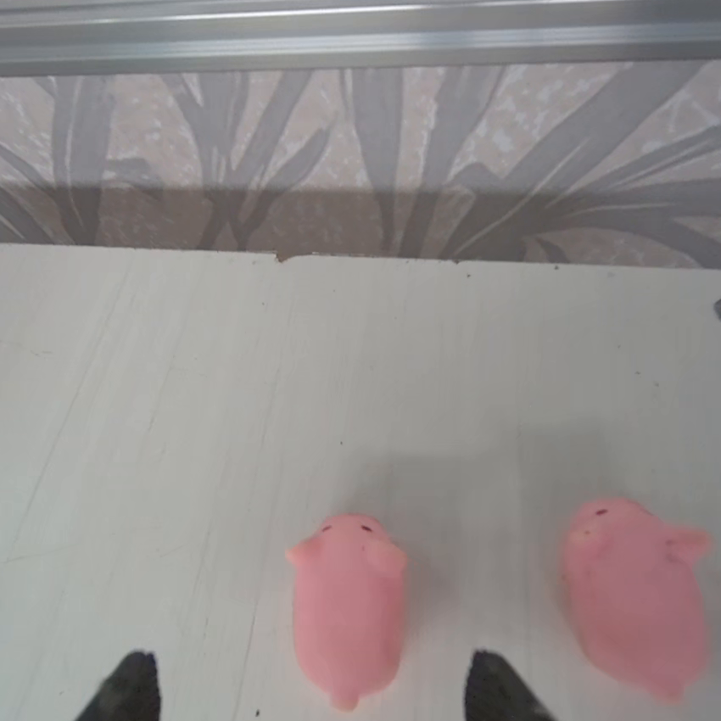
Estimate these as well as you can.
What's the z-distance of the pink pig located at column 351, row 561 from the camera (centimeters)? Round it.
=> 15
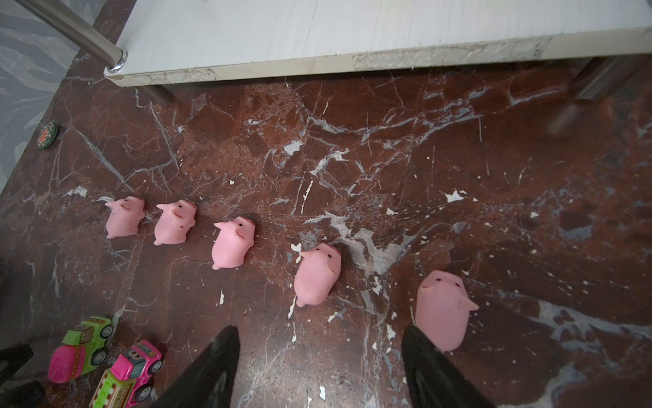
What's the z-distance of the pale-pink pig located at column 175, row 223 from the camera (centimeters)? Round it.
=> 24
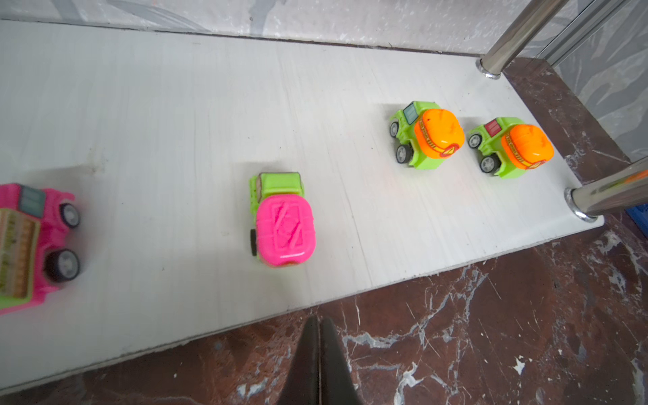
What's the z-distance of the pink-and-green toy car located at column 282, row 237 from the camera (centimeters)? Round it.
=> 10
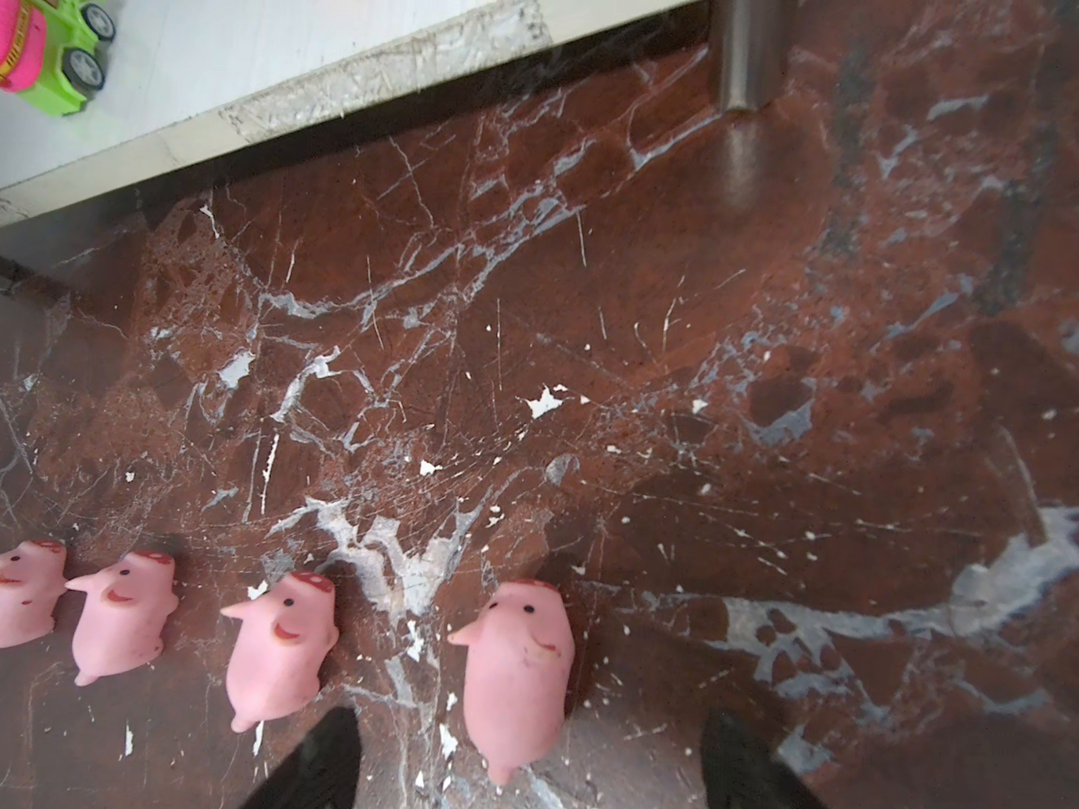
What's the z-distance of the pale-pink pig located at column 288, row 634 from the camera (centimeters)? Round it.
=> 17
